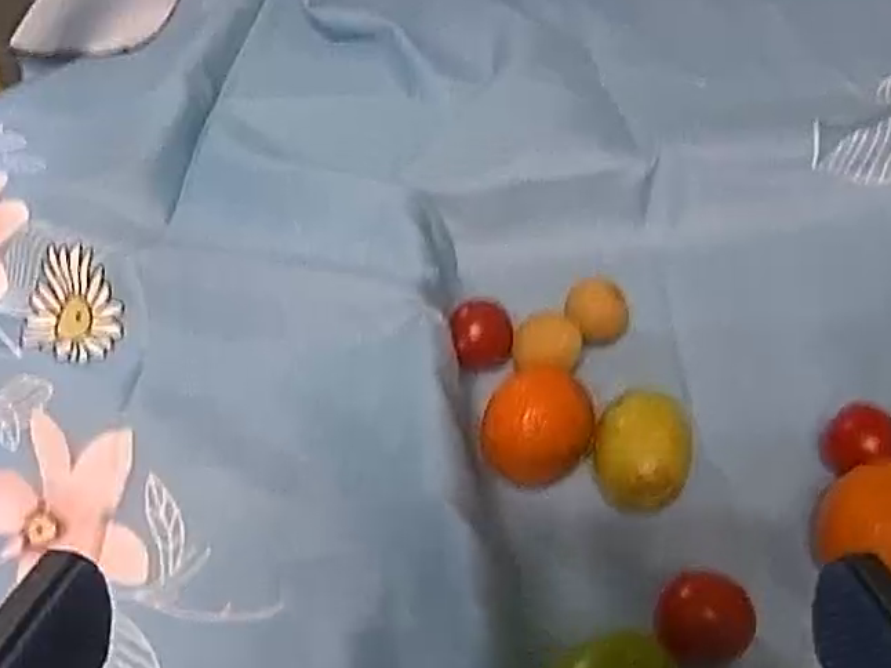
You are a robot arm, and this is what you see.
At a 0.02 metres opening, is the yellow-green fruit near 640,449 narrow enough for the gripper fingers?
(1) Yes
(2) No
2
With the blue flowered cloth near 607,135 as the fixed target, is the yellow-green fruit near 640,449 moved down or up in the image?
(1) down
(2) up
2
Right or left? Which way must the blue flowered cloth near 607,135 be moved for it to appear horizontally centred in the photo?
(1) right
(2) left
2
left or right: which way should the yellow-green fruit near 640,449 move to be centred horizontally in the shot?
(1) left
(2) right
1
